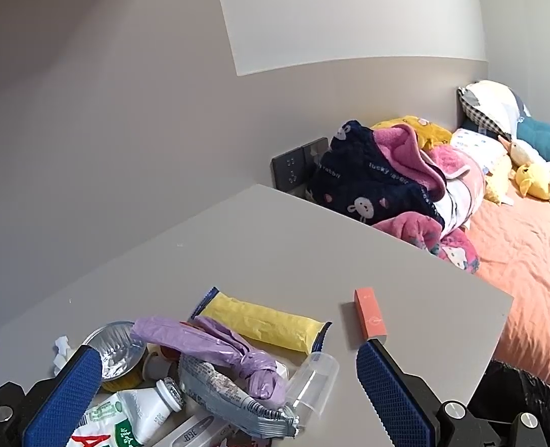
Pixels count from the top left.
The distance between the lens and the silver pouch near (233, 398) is 186 millimeters.
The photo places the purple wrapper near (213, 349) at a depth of 229 millimeters.
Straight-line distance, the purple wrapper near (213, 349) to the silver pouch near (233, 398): 52 millimeters.
